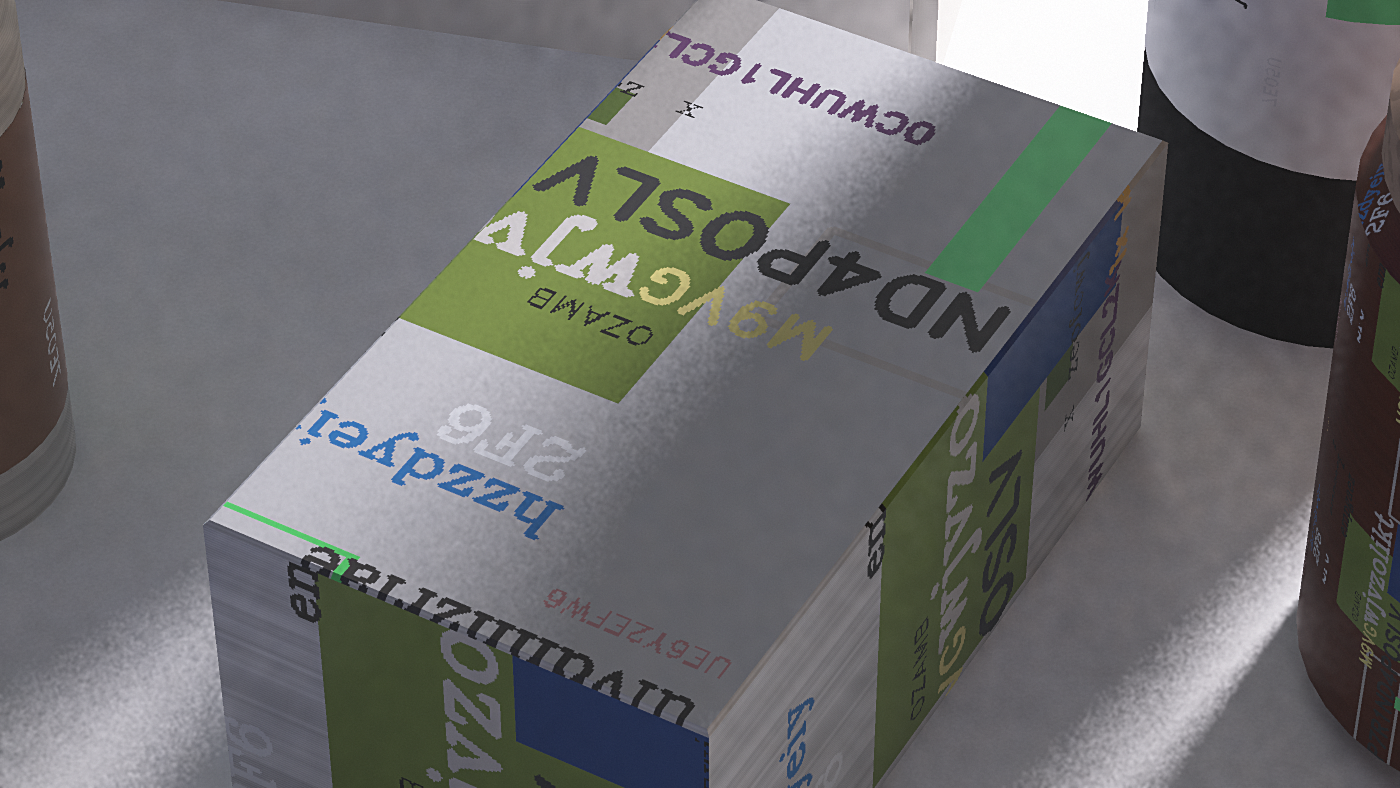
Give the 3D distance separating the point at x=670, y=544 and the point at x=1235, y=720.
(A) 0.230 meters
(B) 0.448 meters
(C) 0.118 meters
(C) 0.118 meters
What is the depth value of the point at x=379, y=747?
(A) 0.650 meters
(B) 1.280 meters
(A) 0.650 meters
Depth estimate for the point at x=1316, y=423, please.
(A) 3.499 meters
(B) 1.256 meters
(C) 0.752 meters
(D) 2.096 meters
(C) 0.752 meters
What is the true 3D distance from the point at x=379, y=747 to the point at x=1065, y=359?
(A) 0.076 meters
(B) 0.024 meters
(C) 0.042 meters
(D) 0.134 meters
(D) 0.134 meters
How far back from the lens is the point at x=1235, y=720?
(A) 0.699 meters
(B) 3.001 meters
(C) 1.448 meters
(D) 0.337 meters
(A) 0.699 meters
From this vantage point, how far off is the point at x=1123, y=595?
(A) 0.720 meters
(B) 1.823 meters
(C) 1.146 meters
(A) 0.720 meters
